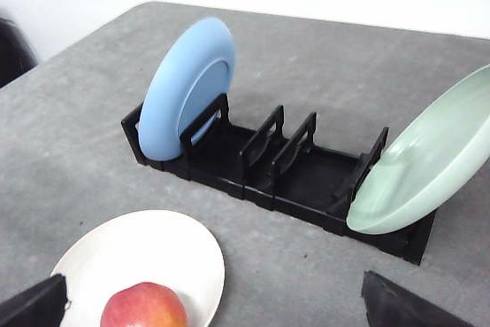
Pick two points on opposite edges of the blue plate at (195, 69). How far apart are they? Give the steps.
True size ≈ 18.5 cm
Edges: (140, 148), (229, 29)
Apparent size = √((229 - 140)² + (148 - 29)²) = 149 px
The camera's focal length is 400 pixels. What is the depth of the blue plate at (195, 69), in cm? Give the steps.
Depth = focal length · true size / apparent size = 400 · 18.5 / 149 = 49.7 cm
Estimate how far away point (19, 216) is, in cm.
57.7
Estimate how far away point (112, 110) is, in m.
0.73
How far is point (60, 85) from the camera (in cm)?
83.7
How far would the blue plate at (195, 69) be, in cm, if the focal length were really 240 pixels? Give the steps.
Depth = focal length · true size / apparent size = 240 · 18.5 / 149 = 29.8 cm
